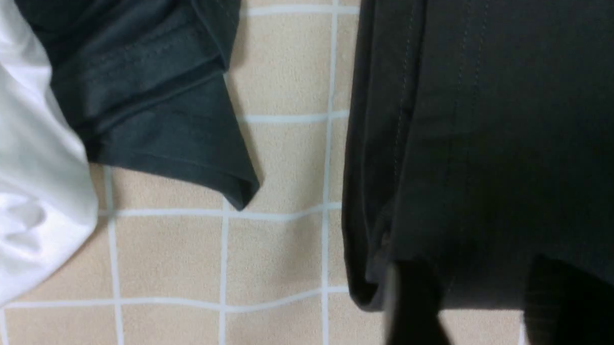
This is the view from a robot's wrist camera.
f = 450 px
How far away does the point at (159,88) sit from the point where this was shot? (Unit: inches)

6.6 inches

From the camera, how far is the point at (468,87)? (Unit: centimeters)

14.3 centimeters

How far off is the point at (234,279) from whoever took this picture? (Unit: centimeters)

19.4 centimeters

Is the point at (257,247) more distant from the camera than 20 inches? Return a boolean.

False

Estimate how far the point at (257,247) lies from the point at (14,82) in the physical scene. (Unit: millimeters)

105 millimeters

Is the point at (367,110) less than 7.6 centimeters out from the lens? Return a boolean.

False

